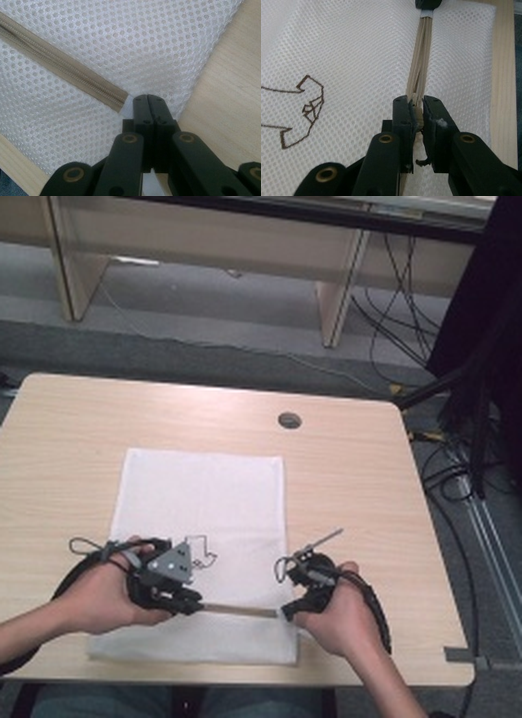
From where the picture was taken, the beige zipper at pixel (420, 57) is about 6 in away.
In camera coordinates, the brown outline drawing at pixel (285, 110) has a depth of 6 in.
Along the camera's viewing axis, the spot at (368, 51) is 7 in out.
